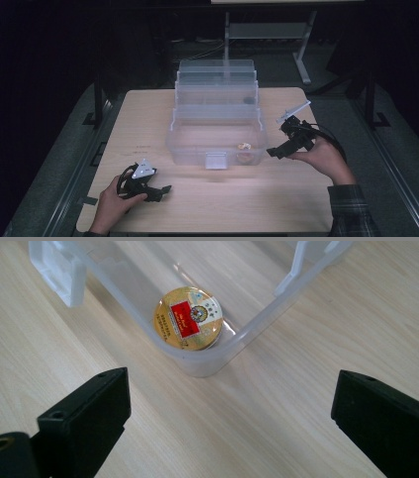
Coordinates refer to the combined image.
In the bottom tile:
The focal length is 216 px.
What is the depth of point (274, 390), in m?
0.224
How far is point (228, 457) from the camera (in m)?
0.208
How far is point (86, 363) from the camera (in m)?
0.228
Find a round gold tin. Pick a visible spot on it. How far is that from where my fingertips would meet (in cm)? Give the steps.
Where the fingertips would meet: at (226, 372), depth ≈ 11.2 cm
Round gold tin: at (189, 319), depth ≈ 21.3 cm
Ahead = object depth − fingertip depth = 21.3 − 11.2 = 10.1 cm
Right of the fingertips ≈ -2.9 cm
Down from the fingertips ≈ -4.6 cm
Distance = √(ahead² + right² + down²) = √(10.1² + (-2.9)² + (-4.6)²) = 11.5 cm
